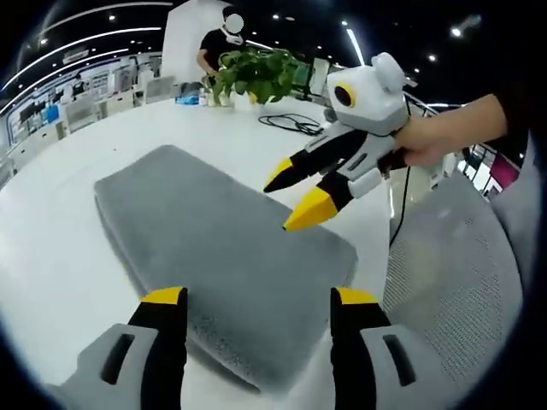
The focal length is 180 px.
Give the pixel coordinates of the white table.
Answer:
(51, 231)

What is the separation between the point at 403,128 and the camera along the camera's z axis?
0.437 feet

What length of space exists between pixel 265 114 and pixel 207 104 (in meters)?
0.280

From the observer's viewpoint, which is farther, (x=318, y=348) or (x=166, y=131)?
(x=166, y=131)

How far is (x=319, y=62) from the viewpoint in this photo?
4326 mm

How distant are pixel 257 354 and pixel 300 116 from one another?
877 millimetres

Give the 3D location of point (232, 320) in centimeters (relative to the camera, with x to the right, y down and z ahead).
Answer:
(-2.8, 9.3, 12.7)

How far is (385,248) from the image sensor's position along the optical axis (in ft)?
0.743

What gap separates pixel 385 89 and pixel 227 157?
294 millimetres

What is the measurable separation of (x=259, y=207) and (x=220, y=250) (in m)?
0.083

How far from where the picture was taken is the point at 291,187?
29.9 centimetres

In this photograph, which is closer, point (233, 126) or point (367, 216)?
point (367, 216)

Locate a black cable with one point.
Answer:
[295,124]

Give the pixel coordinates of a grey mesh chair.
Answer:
(453, 282)

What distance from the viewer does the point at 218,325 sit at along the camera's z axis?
0.397 feet

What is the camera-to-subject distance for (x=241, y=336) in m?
0.118

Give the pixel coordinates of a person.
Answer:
(214, 43)

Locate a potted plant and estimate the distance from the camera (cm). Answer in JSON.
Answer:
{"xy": [252, 73], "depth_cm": 51.6}

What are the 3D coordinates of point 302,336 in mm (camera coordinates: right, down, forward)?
(30, 111, 125)

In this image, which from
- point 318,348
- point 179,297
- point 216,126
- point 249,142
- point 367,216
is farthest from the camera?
point 216,126

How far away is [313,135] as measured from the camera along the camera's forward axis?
0.556 meters

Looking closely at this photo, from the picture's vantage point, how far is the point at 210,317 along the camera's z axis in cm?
12.5

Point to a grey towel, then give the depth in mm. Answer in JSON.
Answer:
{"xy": [214, 248], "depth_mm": 180}
